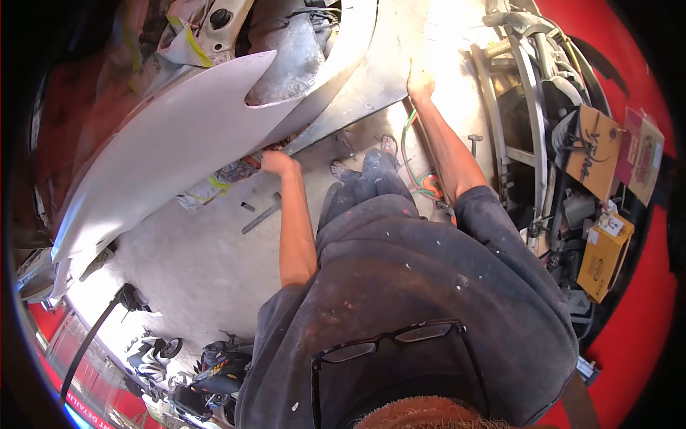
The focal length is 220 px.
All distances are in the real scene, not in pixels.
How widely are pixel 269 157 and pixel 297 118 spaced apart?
0.411ft

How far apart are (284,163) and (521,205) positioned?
5.155 ft

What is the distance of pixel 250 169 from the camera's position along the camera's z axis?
67.3 cm

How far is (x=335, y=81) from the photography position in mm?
410

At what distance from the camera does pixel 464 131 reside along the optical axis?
4.218 ft

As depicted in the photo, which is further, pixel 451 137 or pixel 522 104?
pixel 522 104

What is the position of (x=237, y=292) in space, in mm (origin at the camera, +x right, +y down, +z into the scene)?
(-1037, 649, 1798)

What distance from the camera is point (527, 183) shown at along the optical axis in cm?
118.4

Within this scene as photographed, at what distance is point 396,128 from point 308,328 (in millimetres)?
1339

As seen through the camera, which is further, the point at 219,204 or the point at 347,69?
the point at 219,204

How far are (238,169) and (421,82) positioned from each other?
1.979 ft

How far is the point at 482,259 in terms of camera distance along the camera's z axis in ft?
0.780

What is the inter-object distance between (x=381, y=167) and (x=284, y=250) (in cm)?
45.7

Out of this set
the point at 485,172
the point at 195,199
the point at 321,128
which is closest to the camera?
the point at 321,128

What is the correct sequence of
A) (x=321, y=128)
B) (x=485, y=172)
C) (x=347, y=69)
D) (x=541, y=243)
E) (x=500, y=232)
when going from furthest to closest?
(x=485, y=172), (x=541, y=243), (x=321, y=128), (x=347, y=69), (x=500, y=232)

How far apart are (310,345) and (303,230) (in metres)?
0.277

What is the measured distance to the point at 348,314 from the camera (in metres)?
0.256

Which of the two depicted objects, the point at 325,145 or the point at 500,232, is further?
the point at 325,145

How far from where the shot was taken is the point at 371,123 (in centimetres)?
129.2

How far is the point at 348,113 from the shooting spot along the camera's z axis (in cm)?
48.4

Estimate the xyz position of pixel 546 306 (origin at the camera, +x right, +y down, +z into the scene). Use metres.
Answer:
(0.202, 0.085, 0.142)

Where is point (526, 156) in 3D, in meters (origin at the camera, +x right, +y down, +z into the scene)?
(1.275, -0.476, 1.136)

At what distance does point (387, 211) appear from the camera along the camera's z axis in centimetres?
54.8
